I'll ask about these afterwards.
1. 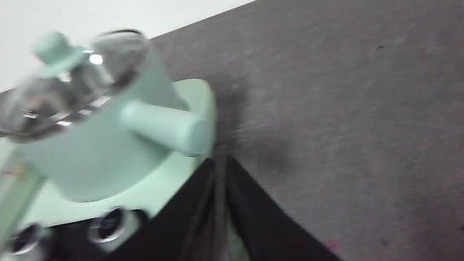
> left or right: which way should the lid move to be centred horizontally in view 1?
right
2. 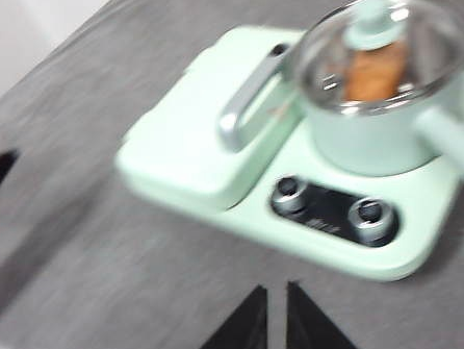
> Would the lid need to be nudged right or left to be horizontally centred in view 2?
left
